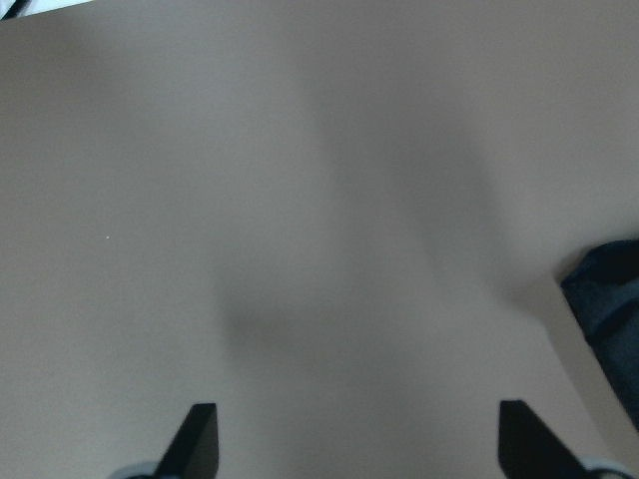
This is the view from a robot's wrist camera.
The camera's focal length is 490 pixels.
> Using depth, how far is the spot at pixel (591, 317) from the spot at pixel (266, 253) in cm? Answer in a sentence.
The estimated distance from the spot at pixel (266, 253) to the spot at pixel (591, 317) is 17.4 cm.
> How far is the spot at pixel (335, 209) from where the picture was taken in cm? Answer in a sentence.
The spot at pixel (335, 209) appears at a camera distance of 26.7 cm.
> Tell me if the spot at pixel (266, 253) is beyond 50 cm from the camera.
nope
